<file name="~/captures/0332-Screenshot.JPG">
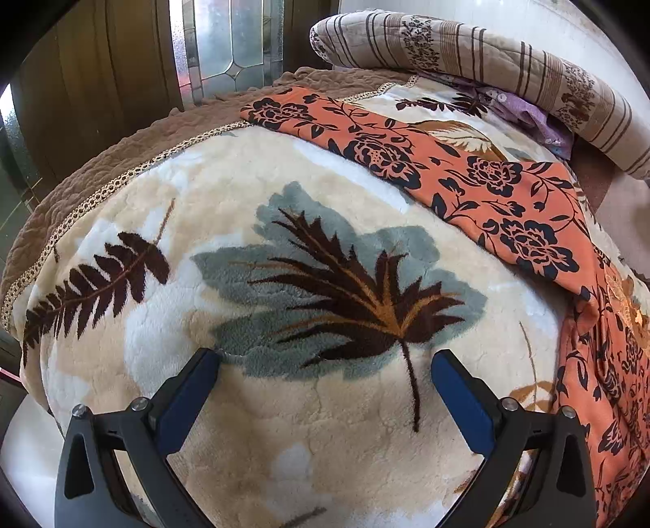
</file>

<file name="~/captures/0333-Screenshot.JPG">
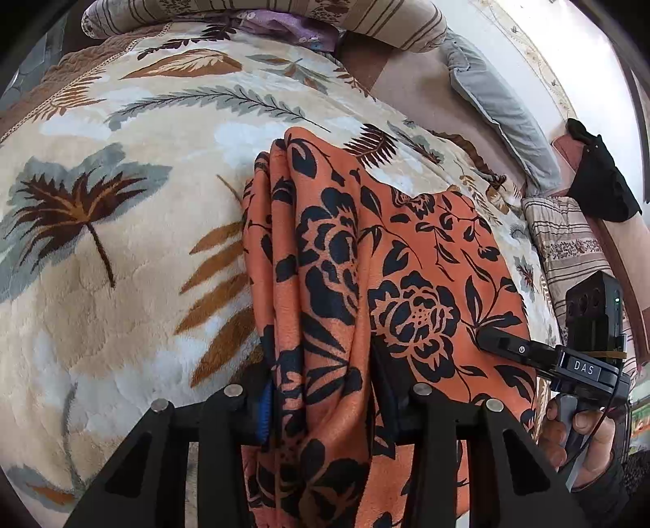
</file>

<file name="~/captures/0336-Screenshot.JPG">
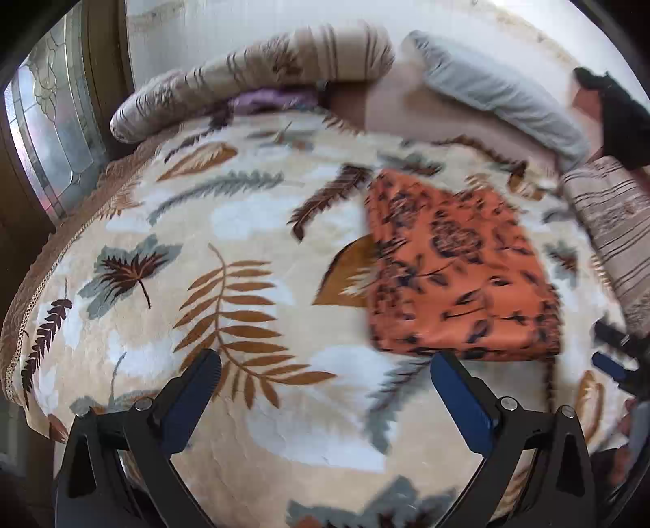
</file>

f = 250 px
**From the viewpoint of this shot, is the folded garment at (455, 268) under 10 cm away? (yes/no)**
No

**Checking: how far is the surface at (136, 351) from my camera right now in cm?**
About 18.4 cm

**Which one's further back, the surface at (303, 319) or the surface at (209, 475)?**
The surface at (303, 319)

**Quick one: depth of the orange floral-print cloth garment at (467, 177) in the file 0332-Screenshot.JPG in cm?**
About 20.2 cm

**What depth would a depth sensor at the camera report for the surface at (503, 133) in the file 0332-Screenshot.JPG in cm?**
About 29.8 cm

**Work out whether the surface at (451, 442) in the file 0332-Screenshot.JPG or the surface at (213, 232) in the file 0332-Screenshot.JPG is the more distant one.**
The surface at (213, 232) in the file 0332-Screenshot.JPG

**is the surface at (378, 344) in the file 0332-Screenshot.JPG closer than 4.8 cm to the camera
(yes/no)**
No

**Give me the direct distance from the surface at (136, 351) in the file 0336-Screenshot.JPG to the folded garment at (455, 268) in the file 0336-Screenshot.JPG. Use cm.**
About 32.5 cm

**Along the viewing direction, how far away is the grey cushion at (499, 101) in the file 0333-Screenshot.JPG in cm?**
About 37.0 cm

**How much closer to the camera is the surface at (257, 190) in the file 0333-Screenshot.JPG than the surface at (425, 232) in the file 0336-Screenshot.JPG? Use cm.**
12.1 cm

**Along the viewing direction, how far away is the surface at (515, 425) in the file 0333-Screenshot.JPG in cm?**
About 5.1 cm

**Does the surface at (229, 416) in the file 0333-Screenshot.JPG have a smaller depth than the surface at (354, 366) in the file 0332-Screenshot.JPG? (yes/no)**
Yes

